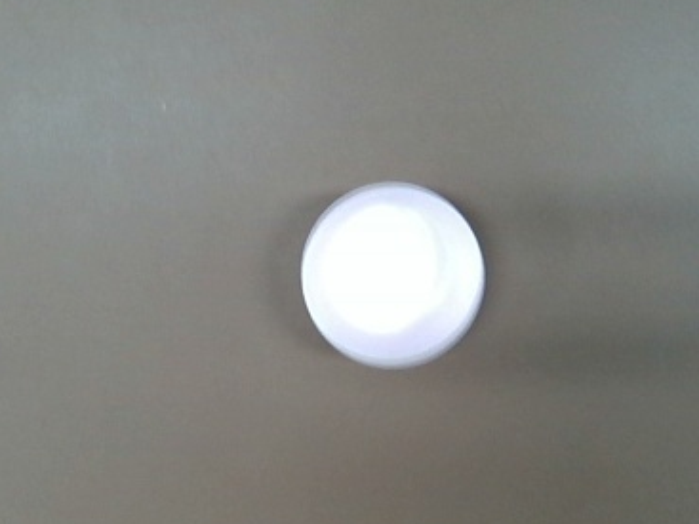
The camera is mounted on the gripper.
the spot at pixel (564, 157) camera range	524 mm
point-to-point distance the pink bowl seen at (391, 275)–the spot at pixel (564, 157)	143 mm
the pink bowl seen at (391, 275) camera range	523 mm
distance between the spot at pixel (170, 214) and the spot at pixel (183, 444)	173 mm
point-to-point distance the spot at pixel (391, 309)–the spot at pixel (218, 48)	214 mm
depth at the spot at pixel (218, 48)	513 mm
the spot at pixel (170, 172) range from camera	522 mm
